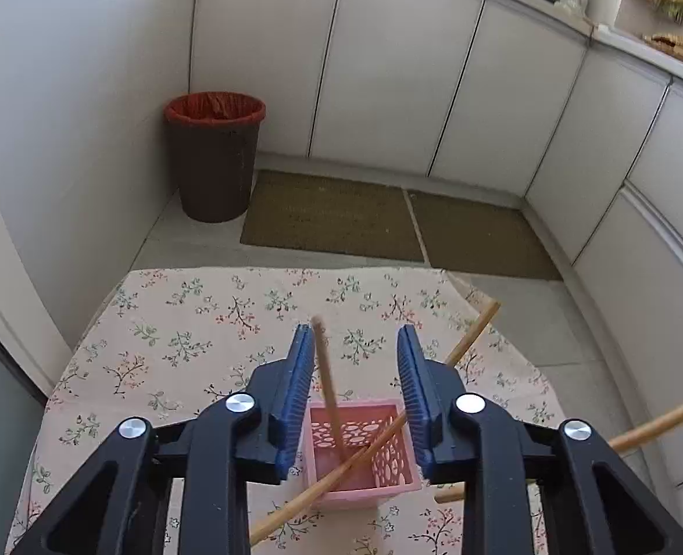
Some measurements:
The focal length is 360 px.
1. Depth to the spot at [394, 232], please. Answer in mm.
1042 millimetres.
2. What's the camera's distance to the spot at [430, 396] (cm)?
8.5 centimetres.
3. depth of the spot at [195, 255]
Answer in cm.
84.6 centimetres.
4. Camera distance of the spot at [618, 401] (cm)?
70.4 centimetres.
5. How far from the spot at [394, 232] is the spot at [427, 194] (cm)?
30.0 centimetres.
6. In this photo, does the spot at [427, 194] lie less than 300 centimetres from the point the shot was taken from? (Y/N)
Y.
